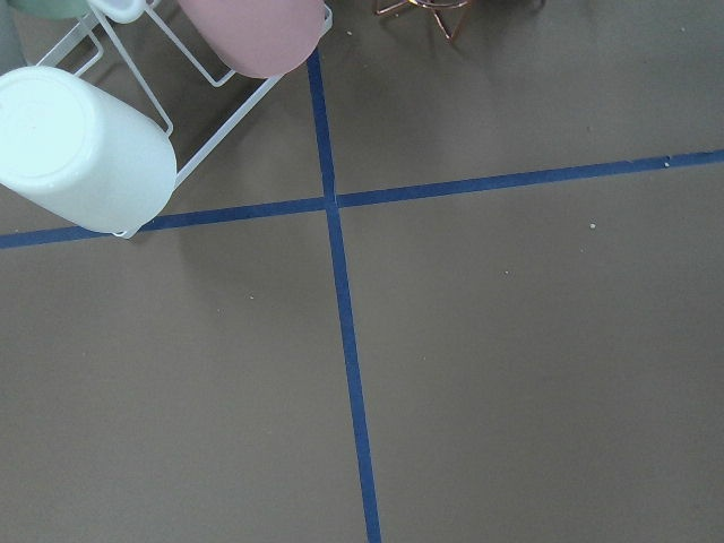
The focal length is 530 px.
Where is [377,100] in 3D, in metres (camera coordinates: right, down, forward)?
(0.011, -0.133, 0.400)

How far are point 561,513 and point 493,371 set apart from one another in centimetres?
11.8

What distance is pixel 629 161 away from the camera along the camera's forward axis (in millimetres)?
409

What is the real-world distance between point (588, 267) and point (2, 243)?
43.6cm

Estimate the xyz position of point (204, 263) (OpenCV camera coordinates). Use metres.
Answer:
(-0.117, -0.009, 0.389)

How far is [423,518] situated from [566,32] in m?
0.388

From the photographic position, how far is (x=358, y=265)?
395 mm

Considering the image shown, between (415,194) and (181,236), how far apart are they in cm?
17.7

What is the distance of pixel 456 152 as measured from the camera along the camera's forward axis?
402 mm

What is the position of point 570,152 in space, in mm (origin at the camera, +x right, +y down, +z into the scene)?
(161, -95, 406)

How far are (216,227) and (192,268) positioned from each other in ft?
0.114

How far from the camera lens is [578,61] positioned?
1.343 feet

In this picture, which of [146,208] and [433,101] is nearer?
[146,208]

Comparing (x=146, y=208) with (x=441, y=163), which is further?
(x=441, y=163)

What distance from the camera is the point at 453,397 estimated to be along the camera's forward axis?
0.395 m

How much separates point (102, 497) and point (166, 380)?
0.095 meters

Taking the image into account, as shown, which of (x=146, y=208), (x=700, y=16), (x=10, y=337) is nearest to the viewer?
(x=146, y=208)

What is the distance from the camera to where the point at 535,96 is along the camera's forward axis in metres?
0.407

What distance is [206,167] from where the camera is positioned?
39.2 centimetres

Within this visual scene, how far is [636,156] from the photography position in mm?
409

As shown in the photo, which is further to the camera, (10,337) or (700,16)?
(700,16)

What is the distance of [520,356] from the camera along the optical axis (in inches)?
15.69

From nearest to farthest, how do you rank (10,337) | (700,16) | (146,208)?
(146,208) → (10,337) → (700,16)
